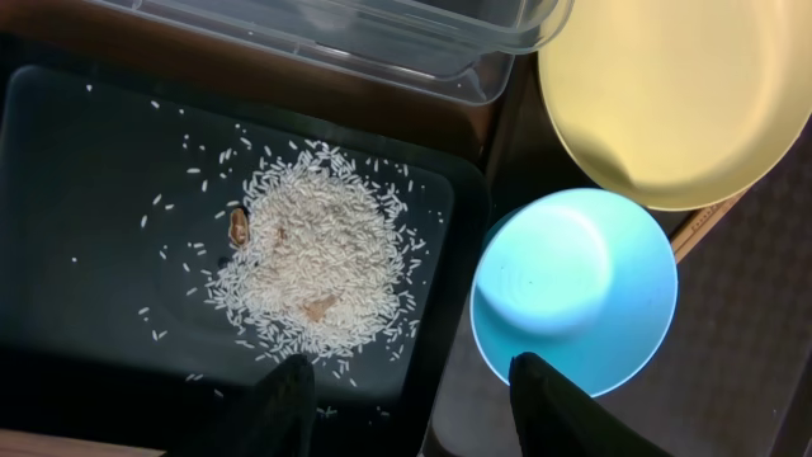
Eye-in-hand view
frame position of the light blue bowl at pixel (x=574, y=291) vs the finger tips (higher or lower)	higher
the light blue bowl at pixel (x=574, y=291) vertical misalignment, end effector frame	down: 83 mm
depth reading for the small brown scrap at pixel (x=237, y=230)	238 mm
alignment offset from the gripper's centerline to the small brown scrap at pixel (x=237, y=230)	left: 99 mm, then down: 33 mm
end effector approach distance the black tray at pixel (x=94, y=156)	147 mm
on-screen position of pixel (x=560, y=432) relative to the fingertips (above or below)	below
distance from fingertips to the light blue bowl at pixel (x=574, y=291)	206 mm
